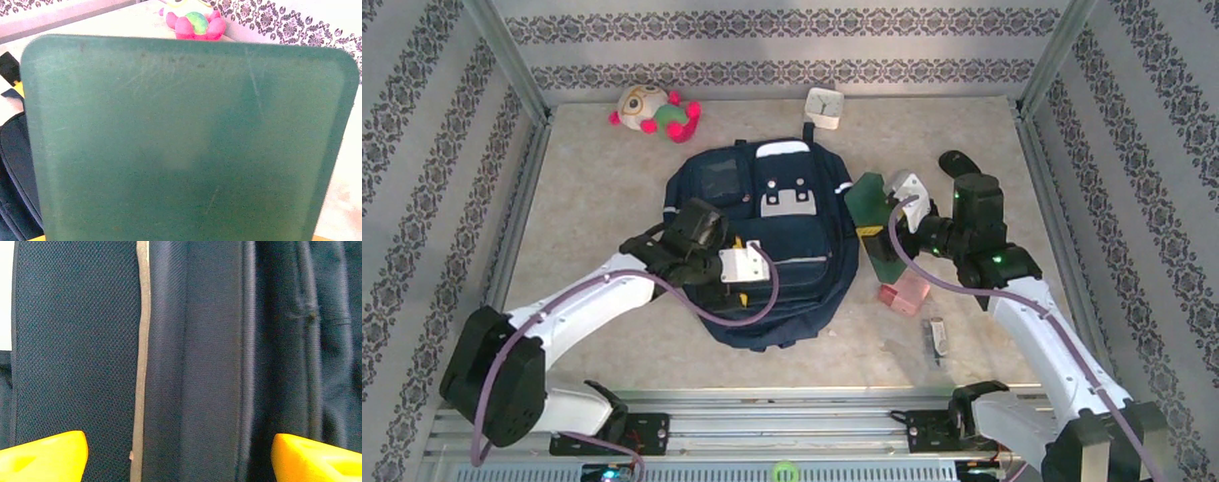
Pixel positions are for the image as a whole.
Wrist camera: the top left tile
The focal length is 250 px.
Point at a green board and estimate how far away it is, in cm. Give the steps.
Pixel: (183, 164)
Edge pixels: (34, 165), (334, 165)
Span in pixels = 334 - 34 = 300 px
Physical span: about 7.0 cm
Distance = focal length * physical span / span in pixels = 250 * 7.0 / 300 = 5.8 cm
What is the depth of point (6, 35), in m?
0.662
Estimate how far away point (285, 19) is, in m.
0.508
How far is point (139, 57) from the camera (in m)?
0.051
